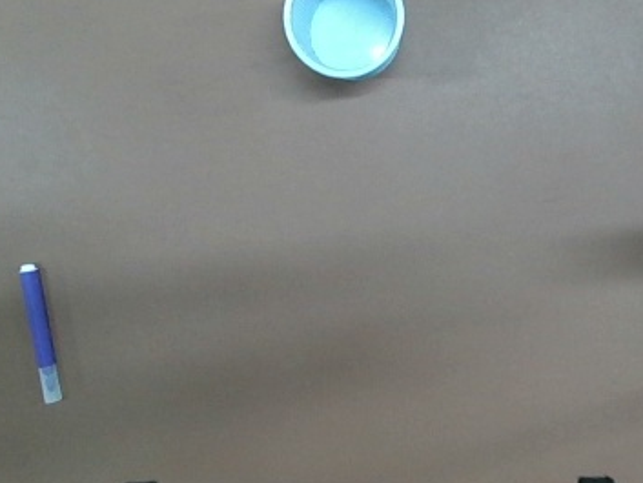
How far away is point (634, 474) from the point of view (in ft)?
2.097

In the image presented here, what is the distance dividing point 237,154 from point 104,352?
0.229 m

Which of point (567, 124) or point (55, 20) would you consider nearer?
point (567, 124)

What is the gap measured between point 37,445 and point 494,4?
0.598m

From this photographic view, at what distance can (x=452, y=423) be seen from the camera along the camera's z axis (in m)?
0.658

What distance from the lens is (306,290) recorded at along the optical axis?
0.661 metres

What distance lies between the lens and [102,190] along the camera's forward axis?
0.677 metres

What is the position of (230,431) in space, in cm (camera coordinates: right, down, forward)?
(-8.5, 18.1, 69.2)

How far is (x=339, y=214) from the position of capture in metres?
0.647

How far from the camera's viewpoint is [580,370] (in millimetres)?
633

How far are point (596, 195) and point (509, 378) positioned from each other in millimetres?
187

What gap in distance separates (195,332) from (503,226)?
303mm

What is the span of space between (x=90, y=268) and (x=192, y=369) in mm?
133

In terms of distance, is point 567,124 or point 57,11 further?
point 57,11

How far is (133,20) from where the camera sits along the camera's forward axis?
650mm

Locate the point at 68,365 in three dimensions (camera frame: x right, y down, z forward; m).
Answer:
(-0.237, 0.118, 0.706)

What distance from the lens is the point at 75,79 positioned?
26.22 inches

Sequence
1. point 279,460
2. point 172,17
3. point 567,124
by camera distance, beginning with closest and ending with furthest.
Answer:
point 567,124 < point 172,17 < point 279,460

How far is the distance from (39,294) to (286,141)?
0.889 ft

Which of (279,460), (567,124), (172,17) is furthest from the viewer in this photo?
(279,460)

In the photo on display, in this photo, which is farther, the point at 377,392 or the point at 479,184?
the point at 377,392

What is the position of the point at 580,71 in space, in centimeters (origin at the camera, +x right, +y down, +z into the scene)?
(22.8, -15.0, 59.6)

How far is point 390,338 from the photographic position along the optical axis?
65.5cm
